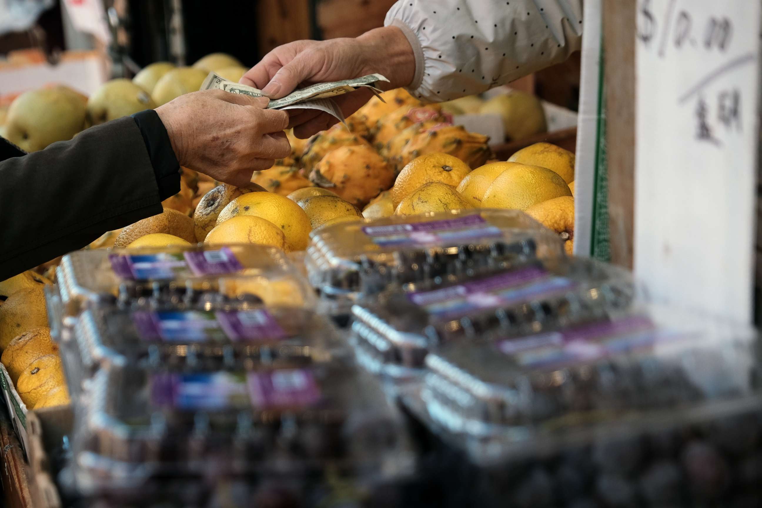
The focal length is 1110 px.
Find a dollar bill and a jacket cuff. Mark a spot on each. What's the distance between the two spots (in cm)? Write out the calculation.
Dollar bill: at (297, 93), depth ≈ 93.5 cm
Jacket cuff: at (159, 152), depth ≈ 85.2 cm
Offset across the image ≈ 11.5 cm
Depth offset = 93.5 - 85.2 = 8.3 cm
Straight-line distance = √(offset across the image² + depth offset²) = √(11.5² + 8.3²) = 14.2 cm
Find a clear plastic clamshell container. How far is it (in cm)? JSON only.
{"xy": [235, 426], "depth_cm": 53.9}
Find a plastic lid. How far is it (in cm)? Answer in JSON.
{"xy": [422, 247], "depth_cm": 67.8}
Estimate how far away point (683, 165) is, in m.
0.59
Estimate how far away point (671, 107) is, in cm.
59.6
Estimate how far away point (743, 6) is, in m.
0.56
